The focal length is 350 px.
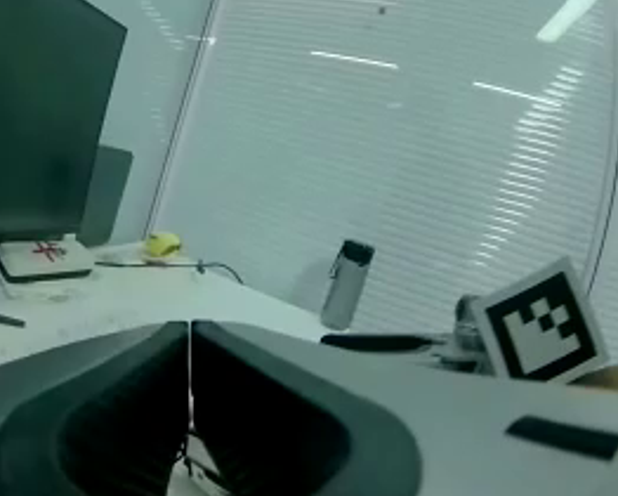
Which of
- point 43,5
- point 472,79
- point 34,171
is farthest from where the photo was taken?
point 472,79

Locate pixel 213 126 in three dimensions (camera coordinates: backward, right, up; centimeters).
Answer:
(-96.0, -26.5, 34.7)

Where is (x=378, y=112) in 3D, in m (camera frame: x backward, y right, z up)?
(-0.893, 0.190, 0.334)

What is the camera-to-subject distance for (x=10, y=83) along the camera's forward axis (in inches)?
11.39

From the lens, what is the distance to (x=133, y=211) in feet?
2.970

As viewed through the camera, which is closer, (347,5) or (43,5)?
(43,5)

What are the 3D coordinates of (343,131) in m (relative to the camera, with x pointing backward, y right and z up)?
(-0.911, 0.097, 0.295)

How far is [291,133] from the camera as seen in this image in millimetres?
931

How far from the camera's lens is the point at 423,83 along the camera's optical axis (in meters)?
0.867

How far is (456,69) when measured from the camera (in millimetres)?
852

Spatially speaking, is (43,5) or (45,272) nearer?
(43,5)

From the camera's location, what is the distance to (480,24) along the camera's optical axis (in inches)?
32.46

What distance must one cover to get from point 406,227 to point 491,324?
0.720m

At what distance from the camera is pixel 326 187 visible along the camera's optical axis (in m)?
0.937

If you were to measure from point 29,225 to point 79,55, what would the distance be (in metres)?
0.266

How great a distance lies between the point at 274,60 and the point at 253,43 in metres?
0.088

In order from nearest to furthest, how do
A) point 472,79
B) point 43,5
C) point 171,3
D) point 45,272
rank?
1. point 43,5
2. point 45,272
3. point 171,3
4. point 472,79

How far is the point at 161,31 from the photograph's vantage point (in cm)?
72.5

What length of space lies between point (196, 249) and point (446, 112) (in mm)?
766

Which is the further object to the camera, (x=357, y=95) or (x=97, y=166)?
(x=357, y=95)

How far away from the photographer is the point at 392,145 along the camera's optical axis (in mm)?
901

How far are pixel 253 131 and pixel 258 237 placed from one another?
0.969ft

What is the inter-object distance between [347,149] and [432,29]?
0.391 metres
